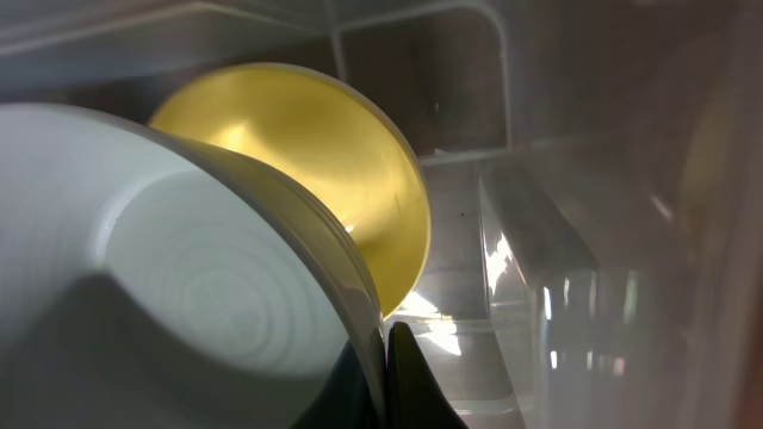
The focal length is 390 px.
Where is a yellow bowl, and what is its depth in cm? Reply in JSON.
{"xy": [277, 112], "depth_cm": 15.1}
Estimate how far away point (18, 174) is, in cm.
11.1
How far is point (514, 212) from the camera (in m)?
0.202
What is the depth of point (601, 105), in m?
0.175
